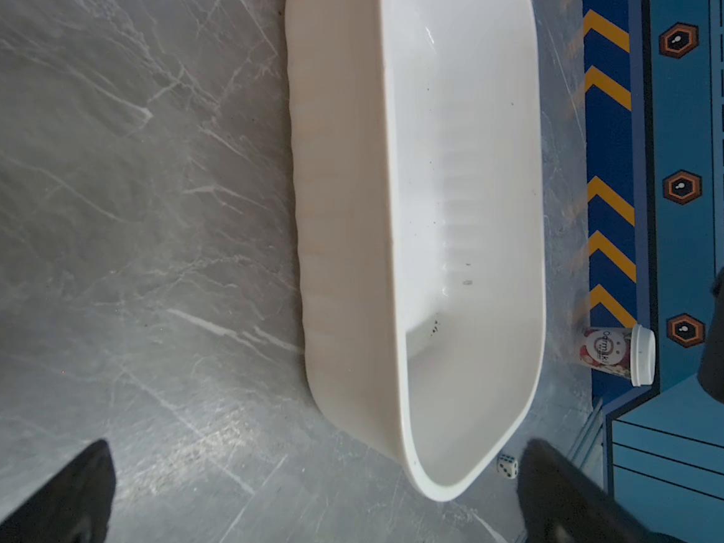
**Question:** the point at (340, 267) or the point at (84, 226) nearer to camera
**Answer:** The point at (84, 226).

**Question:** Farther one, the point at (349, 138) or the point at (702, 83)?
**Answer:** The point at (702, 83).

**Question:** What's the z-distance of the point at (700, 493) from the camera?
**Answer:** 0.676m.

**Question:** which is nearer, the point at (255, 327) or the point at (458, 386)
**Answer:** The point at (255, 327).

